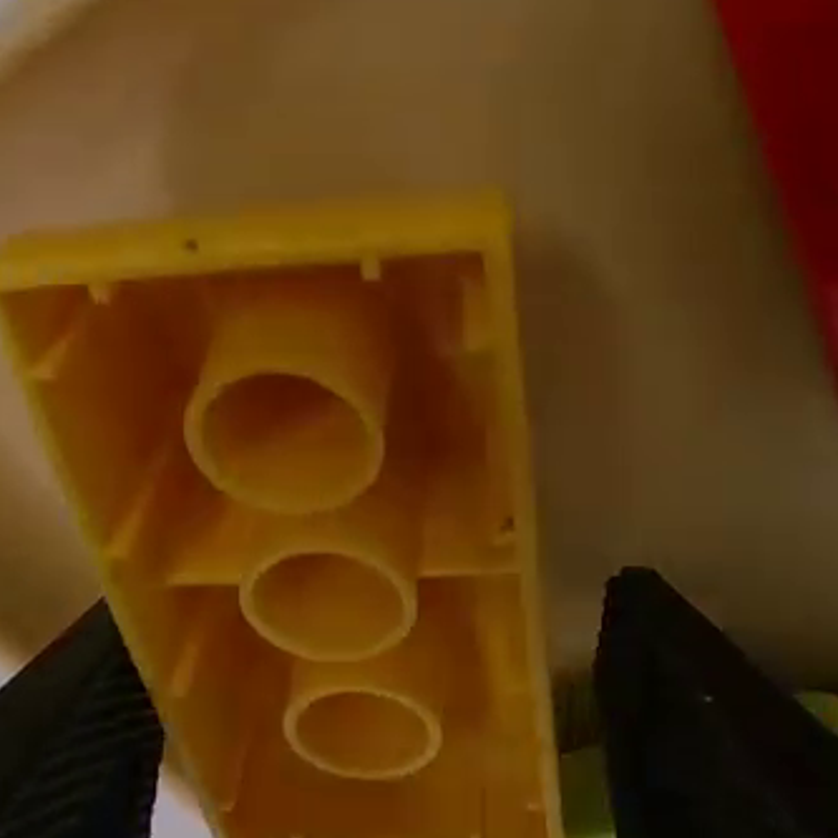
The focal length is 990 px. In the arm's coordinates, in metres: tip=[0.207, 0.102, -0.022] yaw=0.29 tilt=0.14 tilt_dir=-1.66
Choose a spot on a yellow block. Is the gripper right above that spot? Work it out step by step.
Yellow block: pixel (386, 542)
Where the gripper would land: (386, 630)
Error right in the picture ≈ 0.000 m
Error up in the picture ≈ 0.027 m
Picture right, in the arm's axes = (cos(yaw), sin(yaw)) = (cos(0.29), sin(0.29)) = (0.958, 0.286)
Picture up, in the arm's axes = (-sin(yaw), cos(yaw)) = (-0.286, 0.958)
Move = error right * picture right + error up * picture up = 0.000 * (0.958, 0.286) + 0.027 * (-0.286, 0.958) = (-0.008, 0.026) m
Target = tip + move = (0.207, 0.102) + (-0.008, 0.026) = (0.199, 0.128) m
Length of the move = sqrt((-0.008)^2 + 0.026^2) = 0.027 m
Lined up (within 0.02 m)? 0.027 >= 0.02, so no
